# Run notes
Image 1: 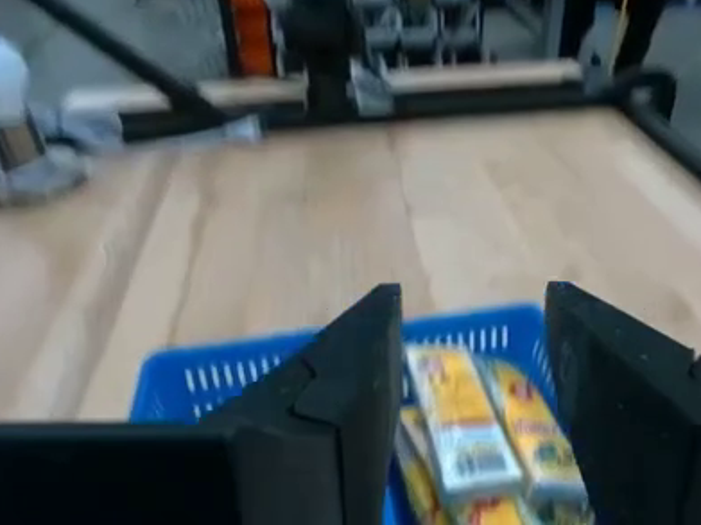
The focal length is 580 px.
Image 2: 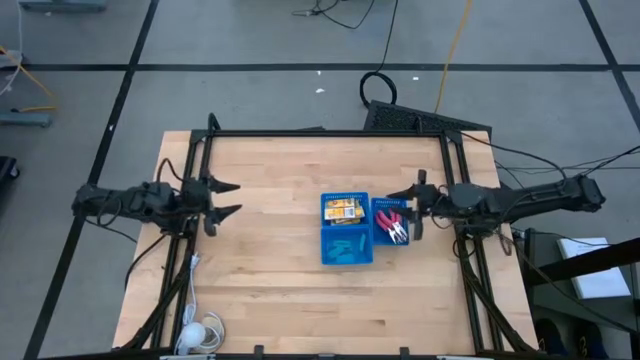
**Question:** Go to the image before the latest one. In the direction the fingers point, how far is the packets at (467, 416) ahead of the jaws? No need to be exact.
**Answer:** About 6 inches.

